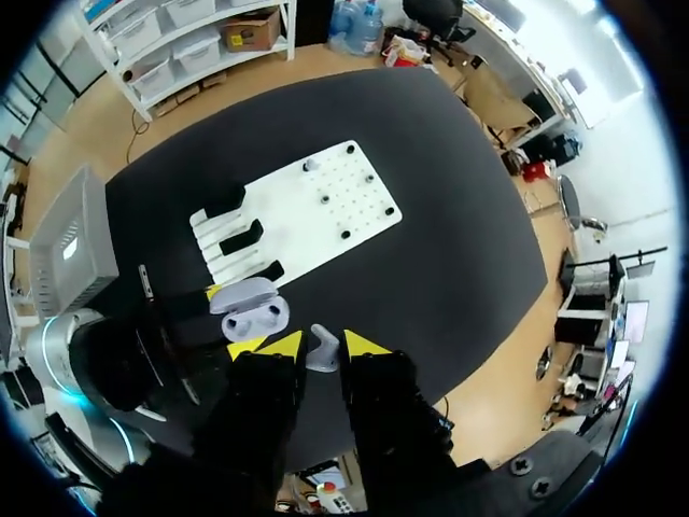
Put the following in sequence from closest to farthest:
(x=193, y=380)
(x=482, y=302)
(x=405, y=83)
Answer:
(x=193, y=380)
(x=482, y=302)
(x=405, y=83)

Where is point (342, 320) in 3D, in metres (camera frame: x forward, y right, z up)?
(0.321, 0.017, -0.101)

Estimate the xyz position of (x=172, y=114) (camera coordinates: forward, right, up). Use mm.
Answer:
(1077, -1095, 944)

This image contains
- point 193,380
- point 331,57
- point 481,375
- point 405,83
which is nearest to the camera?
point 193,380

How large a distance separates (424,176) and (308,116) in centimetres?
23.4

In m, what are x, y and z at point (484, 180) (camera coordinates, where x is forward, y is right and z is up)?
(0.397, 0.335, 0.154)

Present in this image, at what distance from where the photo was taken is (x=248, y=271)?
0.998 feet

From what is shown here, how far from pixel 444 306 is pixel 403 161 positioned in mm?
263

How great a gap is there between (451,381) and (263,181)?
48.2 centimetres

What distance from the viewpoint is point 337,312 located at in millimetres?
321

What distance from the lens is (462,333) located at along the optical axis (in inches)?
13.57

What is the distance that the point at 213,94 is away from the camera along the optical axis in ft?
3.727

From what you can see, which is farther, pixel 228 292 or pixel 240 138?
pixel 240 138

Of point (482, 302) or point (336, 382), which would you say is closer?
point (336, 382)

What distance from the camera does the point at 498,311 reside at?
0.362 metres

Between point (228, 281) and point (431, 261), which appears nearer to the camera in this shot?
point (228, 281)

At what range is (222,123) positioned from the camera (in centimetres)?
33.5

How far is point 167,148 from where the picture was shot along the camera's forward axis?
1.036 ft

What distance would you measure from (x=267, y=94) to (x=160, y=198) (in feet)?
0.912

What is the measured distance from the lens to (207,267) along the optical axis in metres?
0.303

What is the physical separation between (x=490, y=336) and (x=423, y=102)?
0.521 m

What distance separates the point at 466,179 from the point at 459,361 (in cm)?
35.6

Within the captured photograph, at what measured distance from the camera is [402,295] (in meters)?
0.337
